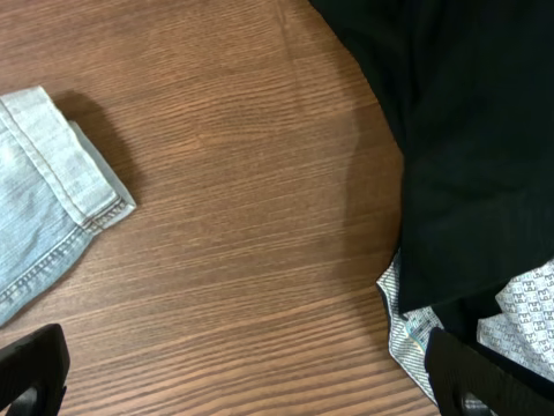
distance camera to the spot at pixel (406, 326) = 250 millimeters
closest between the spot at pixel (547, 274) and the spot at pixel (4, 62) = the spot at pixel (547, 274)
the spot at pixel (165, 250) camera depth = 256 millimeters
the spot at pixel (401, 81) depth from viewpoint = 233 millimeters
the spot at pixel (406, 326)–the spot at pixel (141, 82) distance = 245 millimeters
camera range to the spot at pixel (356, 58) = 255 millimeters
the spot at pixel (141, 82) depth (from camera) = 258 millimeters
the spot at pixel (401, 81) → the spot at pixel (356, 58) length = 39 millimeters
